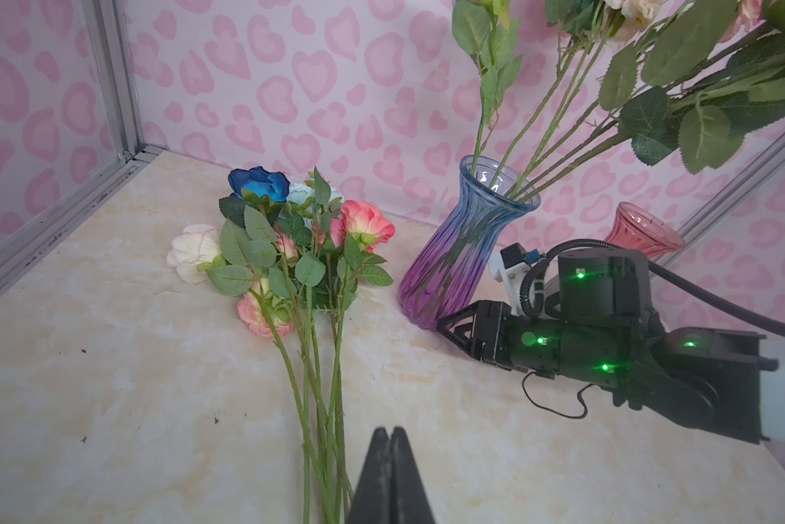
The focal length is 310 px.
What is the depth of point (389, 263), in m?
0.544
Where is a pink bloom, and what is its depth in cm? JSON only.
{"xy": [366, 225], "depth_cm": 46.4}
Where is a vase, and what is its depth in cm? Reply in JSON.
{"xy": [440, 280], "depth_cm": 41.6}
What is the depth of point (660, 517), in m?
0.381
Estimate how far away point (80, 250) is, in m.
0.372
